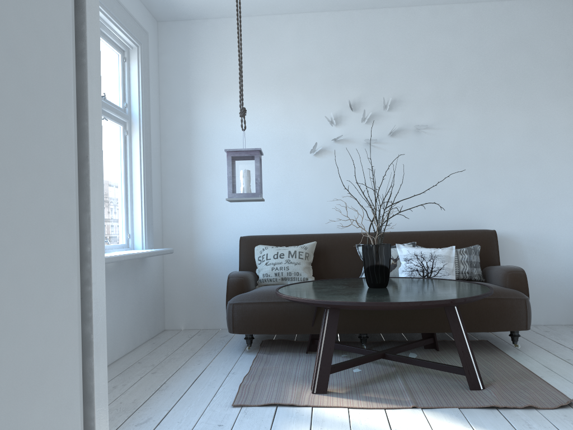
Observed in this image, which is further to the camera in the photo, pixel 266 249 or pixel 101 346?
pixel 266 249

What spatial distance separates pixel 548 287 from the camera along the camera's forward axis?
13.9 ft

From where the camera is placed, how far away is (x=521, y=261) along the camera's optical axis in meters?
4.27

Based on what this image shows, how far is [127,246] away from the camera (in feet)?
12.6

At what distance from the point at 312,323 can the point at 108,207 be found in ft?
5.52

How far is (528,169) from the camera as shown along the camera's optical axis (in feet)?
14.0

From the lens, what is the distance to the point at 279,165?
14.6ft

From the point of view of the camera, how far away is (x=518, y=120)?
428 centimetres

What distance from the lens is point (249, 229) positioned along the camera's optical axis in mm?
4456

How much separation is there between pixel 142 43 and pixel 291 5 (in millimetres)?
1309

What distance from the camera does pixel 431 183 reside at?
4337 mm

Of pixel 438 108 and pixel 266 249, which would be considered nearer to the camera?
pixel 266 249

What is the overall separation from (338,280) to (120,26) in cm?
240

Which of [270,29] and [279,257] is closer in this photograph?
[279,257]

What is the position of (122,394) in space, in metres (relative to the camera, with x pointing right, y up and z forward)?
(-0.90, -0.93, 2.71)

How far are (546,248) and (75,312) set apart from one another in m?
4.39

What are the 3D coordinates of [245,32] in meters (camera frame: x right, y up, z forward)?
(-0.37, 1.73, 4.48)

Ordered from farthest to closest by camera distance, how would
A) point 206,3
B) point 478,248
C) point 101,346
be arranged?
1. point 206,3
2. point 478,248
3. point 101,346

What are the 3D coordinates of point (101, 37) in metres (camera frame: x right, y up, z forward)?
(-1.31, 1.32, 3.51)

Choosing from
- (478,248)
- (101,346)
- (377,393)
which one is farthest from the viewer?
(478,248)

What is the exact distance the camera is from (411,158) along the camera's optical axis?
4.35 metres

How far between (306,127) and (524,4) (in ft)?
7.07

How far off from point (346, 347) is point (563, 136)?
8.89ft
